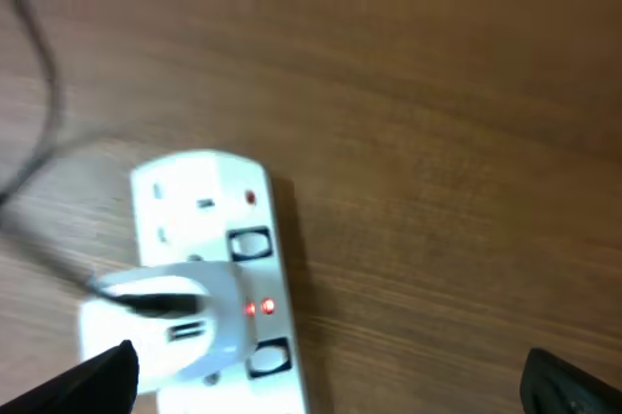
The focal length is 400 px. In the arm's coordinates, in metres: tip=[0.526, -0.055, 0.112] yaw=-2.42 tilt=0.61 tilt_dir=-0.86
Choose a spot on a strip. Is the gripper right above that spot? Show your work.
Strip: at (278, 328)
Going straight down, the gripper lands at: (330, 328)
Gap right in the image ≈ -0.025 m
Gap up in the image ≈ 0.002 m
Image right, in the arm's axes = (cos(yaw), sin(yaw)) = (cos(-2.42), sin(-2.42)) = (-0.751, -0.661)
Image up, in the arm's axes = (-sin(yaw), cos(yaw)) = (0.661, -0.751)
Move = gap right × image right + gap up × image up = -0.025 × (-0.751, -0.661) + 0.002 × (0.661, -0.751) = (0.020, 0.015) m
Goal = tip + move = (0.526, -0.055) + (0.020, 0.015) = (0.546, -0.040) m
Length of the move = √(0.020² + 0.015²) = 0.025 m
Lined up (within 0.02 m)? 0.025 ≥ 0.02, so no
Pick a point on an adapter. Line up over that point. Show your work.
Adapter: at (155, 324)
Going straight down, the gripper lands at: (330, 328)
Gap right in the image ≈ -0.068 m
Gap up in the image ≈ 0.006 m
Image right, in the arm's axes = (cos(yaw), sin(yaw)) = (cos(-2.42), sin(-2.42)) = (-0.751, -0.661)
Image up, in the arm's axes = (-sin(yaw), cos(yaw)) = (0.661, -0.751)
Move = gap right × image right + gap up × image up = -0.068 × (-0.751, -0.661) + 0.006 × (0.661, -0.751) = (0.055, 0.040) m
Goal = tip + move = (0.526, -0.055) + (0.055, 0.040) = (0.581, -0.015) m
Length of the move = √(0.055² + 0.040²) = 0.068 m
Lined up already (within 0.02 m)? 0.068 ≥ 0.02, so no
